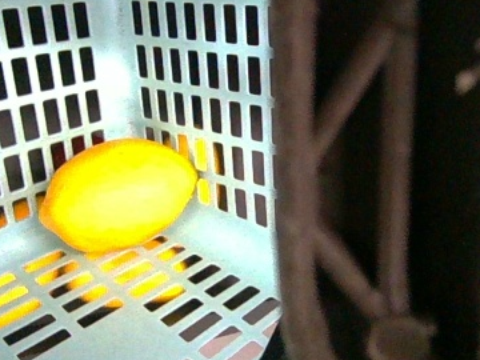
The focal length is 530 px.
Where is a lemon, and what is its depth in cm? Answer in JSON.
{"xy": [124, 190], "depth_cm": 29.9}
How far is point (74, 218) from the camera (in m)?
0.290
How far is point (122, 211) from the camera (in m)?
0.298
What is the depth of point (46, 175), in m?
0.313
